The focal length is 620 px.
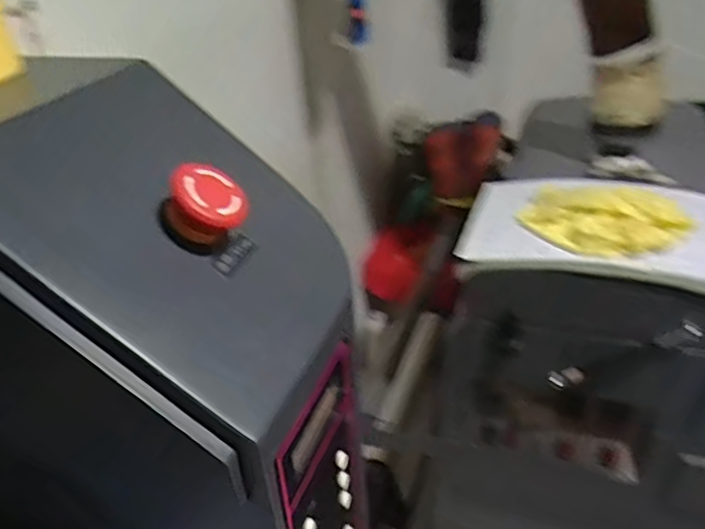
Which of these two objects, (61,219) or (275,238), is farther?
(275,238)

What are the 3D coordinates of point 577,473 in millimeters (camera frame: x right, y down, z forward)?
(423, 394, 1111)

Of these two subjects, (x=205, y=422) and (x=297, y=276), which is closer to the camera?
(x=205, y=422)

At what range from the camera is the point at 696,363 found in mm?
931

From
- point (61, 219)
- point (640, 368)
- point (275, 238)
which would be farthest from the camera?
point (640, 368)

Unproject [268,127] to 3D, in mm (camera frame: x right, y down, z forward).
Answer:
(-220, -345, 1667)

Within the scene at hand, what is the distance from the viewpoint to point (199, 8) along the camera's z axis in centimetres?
143.8

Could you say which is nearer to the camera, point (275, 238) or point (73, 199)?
point (73, 199)

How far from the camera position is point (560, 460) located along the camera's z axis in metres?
1.109

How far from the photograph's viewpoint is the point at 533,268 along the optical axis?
0.943 metres

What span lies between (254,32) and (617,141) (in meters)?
0.820

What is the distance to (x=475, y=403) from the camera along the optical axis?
1117 mm

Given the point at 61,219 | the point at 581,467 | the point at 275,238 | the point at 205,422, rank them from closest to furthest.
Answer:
the point at 205,422, the point at 61,219, the point at 275,238, the point at 581,467

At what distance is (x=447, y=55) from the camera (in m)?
1.964

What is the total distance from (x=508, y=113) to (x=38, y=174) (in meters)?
1.873

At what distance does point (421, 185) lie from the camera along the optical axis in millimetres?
2080

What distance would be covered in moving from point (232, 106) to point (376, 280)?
0.757m

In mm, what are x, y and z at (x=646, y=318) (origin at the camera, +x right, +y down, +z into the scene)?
(438, 85, 915)

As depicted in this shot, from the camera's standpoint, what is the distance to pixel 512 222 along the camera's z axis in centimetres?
105.0

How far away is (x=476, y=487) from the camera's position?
1.211 metres

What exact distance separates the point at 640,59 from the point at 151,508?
1.122 m

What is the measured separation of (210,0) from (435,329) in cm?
88.5

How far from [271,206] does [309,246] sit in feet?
0.105
